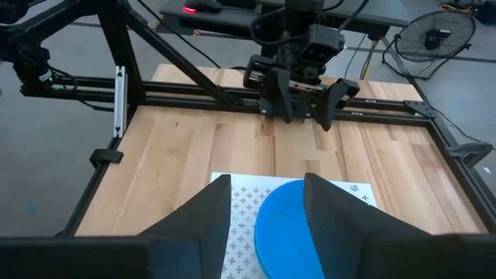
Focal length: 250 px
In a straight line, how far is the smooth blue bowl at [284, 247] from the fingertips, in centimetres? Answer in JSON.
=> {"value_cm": 18.4}
